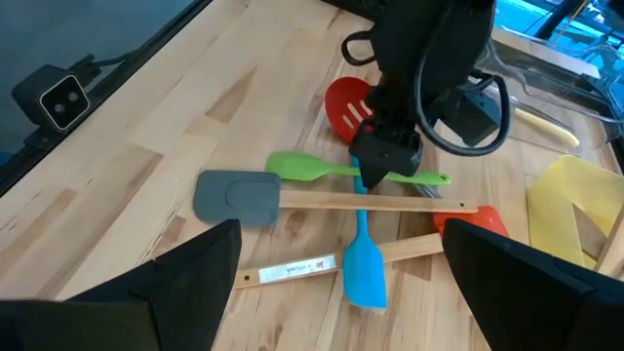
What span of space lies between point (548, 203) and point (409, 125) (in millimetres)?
243

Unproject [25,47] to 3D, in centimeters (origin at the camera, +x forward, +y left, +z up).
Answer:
(140.1, 130.7, 57.7)

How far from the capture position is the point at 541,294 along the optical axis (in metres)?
0.067

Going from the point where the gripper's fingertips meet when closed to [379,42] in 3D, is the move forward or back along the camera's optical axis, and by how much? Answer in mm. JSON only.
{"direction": "forward", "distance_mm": 82}

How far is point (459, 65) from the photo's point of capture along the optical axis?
0.597 ft

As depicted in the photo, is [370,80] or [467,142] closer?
[467,142]

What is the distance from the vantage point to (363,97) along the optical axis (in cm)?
40.5

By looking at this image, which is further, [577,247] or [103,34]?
[103,34]

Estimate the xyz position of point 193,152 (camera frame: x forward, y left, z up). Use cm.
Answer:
(34.8, 13.8, 2.6)

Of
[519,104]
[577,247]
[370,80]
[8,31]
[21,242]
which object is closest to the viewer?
[21,242]

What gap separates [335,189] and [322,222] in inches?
1.83

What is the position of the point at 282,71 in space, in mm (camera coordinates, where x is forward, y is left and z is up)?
(456, 52, 151)

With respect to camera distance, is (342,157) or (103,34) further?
(103,34)

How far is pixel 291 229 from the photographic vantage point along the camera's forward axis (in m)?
0.327

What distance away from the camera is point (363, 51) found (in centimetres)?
53.1

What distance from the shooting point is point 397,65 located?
0.642 feet

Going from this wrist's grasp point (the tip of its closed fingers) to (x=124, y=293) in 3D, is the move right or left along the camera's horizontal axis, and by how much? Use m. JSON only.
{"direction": "left", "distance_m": 0.046}

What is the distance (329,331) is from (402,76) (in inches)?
8.80

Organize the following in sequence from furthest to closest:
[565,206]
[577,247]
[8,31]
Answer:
[8,31] > [565,206] > [577,247]

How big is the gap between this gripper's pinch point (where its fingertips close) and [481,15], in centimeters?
14.0

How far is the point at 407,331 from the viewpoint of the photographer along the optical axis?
29.8 centimetres

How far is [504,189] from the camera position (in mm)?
430

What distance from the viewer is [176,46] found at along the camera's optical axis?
0.432 m

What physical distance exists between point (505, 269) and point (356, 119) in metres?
0.348

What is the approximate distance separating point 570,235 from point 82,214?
486 millimetres

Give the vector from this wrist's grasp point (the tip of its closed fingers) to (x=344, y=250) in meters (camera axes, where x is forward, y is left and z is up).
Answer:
(0.202, -0.016, -0.054)

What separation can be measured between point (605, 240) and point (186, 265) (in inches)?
19.20
